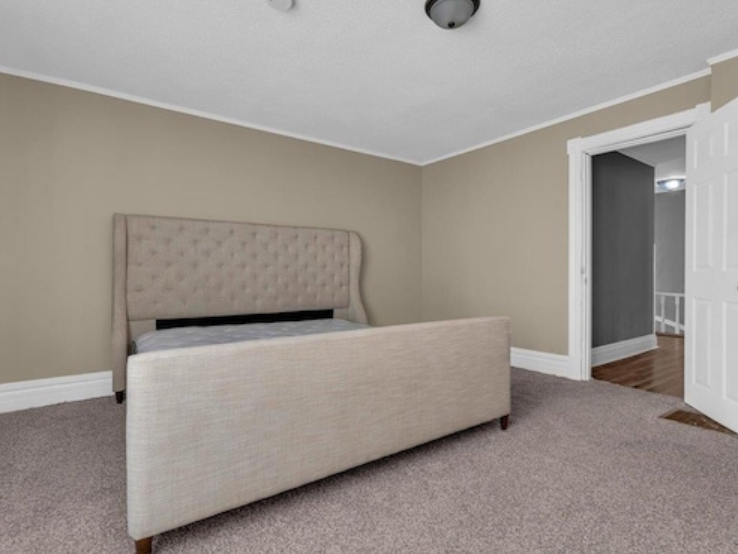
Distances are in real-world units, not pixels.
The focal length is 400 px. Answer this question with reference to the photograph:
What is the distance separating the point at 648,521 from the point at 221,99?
371 cm

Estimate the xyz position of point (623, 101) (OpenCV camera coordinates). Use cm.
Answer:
(204, -141, 322)

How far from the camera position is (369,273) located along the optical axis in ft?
15.1

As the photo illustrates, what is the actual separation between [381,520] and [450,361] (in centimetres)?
84

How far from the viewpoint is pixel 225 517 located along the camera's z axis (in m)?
1.59

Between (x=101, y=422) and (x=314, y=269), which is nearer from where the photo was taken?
(x=101, y=422)

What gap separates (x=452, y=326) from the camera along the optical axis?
6.92ft

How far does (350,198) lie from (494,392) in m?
2.78

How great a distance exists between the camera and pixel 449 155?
186 inches

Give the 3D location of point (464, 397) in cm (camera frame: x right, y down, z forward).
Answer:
(52, 65, 218)

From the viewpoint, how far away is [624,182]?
475 cm

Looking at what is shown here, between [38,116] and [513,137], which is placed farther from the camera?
[513,137]

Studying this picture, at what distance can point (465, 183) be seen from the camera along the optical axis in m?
4.53

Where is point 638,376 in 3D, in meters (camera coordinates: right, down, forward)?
(2.54, 0.93, 3.77)

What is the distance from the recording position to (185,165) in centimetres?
346

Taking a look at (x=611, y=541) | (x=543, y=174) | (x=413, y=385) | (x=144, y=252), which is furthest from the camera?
(x=543, y=174)

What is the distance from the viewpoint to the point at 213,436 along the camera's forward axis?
141 cm

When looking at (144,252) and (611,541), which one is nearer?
(611,541)

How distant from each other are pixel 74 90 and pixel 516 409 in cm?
396

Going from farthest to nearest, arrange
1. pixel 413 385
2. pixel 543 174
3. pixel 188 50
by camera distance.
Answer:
pixel 543 174 → pixel 188 50 → pixel 413 385

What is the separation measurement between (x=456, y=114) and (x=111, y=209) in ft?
9.69

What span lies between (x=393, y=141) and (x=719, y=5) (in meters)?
2.71

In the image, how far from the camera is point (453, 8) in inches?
79.8
